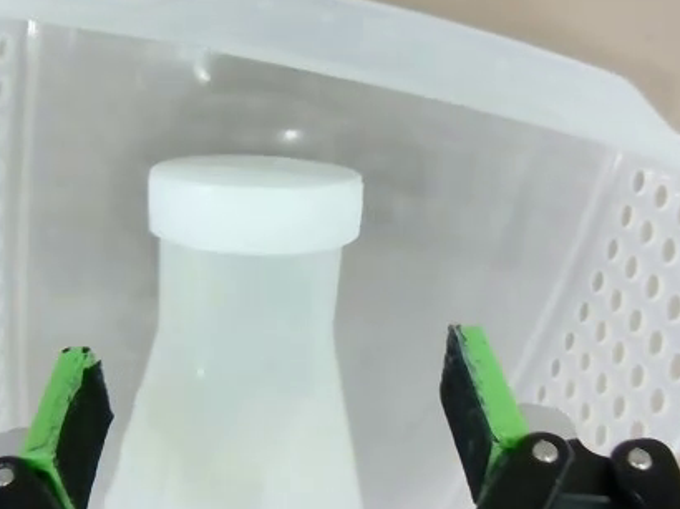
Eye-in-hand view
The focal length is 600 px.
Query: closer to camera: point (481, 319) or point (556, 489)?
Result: Point (556, 489)
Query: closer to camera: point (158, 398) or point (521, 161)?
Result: Point (158, 398)
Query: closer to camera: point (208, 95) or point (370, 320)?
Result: Point (208, 95)
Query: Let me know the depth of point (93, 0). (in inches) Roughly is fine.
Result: 3 inches
